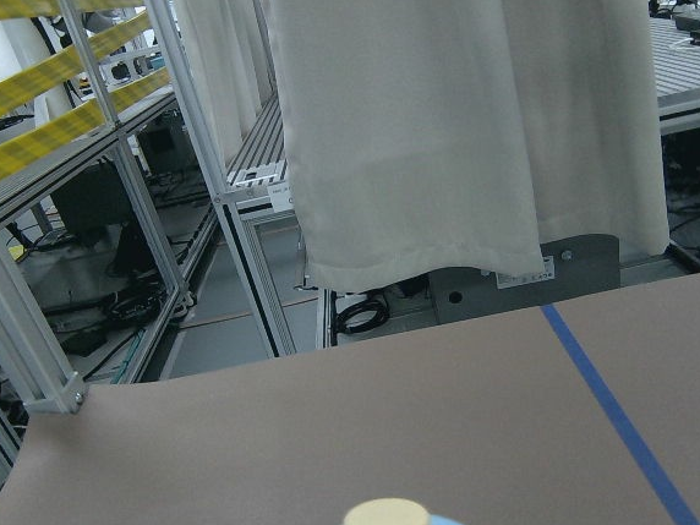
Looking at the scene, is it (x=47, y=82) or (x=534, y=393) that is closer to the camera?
(x=534, y=393)

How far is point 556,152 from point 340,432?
0.76 meters

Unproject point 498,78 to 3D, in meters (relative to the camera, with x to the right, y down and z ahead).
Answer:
(0.227, -0.280, 0.862)

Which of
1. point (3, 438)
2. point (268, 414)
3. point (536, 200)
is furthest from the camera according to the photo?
point (3, 438)

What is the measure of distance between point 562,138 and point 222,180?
0.60m

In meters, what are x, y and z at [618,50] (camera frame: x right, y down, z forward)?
(0.398, -0.314, 0.833)

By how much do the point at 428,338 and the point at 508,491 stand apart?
152 millimetres

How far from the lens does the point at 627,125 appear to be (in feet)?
2.89

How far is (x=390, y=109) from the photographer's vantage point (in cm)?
94.3

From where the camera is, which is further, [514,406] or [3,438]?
[3,438]

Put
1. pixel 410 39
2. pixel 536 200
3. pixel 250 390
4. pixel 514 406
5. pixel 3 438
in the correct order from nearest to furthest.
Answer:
pixel 514 406, pixel 250 390, pixel 410 39, pixel 536 200, pixel 3 438

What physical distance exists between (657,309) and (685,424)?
4.54 inches

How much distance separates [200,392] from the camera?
17.54 inches

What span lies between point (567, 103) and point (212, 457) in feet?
2.69

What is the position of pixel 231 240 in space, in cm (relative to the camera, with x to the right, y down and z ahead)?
(-22.0, -4.1, 106.0)

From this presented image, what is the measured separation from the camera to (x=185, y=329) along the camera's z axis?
225.8 centimetres

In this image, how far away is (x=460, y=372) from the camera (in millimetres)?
399

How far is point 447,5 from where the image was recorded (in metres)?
0.85

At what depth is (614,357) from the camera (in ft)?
1.24

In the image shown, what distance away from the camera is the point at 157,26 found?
0.88 m

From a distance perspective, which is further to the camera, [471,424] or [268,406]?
[268,406]

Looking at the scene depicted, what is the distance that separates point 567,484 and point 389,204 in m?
0.75

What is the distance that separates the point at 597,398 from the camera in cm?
34.9
